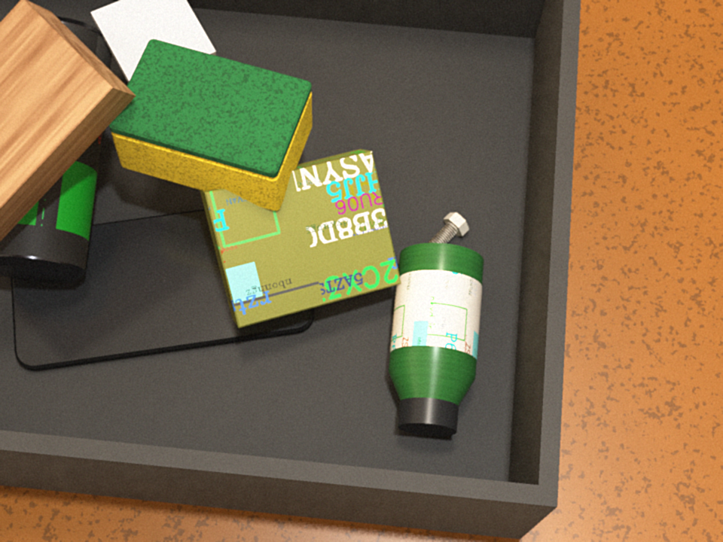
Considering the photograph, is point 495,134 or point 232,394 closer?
point 232,394

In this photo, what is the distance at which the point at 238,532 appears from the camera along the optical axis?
59.9cm

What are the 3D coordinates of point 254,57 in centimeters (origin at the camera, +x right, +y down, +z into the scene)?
(-6.3, -12.6, 68.7)

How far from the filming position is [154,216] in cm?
64.6

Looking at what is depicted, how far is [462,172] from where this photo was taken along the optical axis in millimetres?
662

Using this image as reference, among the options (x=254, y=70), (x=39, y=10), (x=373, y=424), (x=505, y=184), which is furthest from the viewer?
(x=505, y=184)

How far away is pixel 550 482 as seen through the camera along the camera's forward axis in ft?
1.60

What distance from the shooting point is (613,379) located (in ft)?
2.05

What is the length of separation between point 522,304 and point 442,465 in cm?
9.5

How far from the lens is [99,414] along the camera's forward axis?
61.6 cm

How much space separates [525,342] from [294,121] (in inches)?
6.30

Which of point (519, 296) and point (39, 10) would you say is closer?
point (39, 10)

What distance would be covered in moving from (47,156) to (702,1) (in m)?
0.41

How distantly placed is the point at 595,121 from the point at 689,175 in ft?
0.20

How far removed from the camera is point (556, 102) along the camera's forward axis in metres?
0.55

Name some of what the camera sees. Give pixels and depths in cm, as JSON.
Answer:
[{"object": "sponge", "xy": [214, 123], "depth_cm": 55.8}, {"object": "phone", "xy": [135, 299], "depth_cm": 62.9}]

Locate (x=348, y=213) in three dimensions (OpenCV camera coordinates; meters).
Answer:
(-0.007, -0.029, 0.593)

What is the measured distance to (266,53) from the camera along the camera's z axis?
68.7 centimetres
